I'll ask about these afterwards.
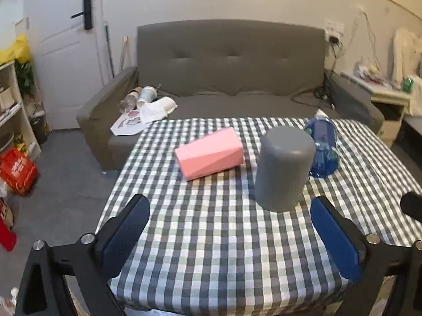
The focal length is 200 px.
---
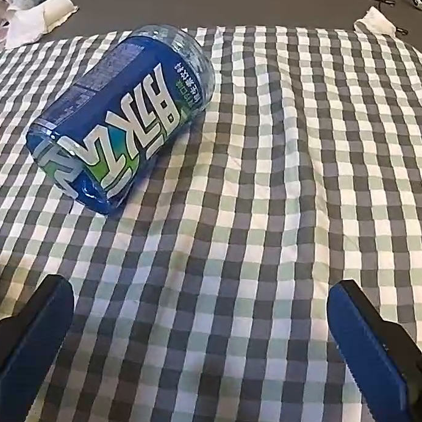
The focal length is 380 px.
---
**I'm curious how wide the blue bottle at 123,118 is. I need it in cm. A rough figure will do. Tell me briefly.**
The span of the blue bottle at 123,118 from edge to edge is 6cm.

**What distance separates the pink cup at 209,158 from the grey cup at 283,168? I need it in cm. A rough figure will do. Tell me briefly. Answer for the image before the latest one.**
The distance separating the pink cup at 209,158 and the grey cup at 283,168 is roughly 11cm.

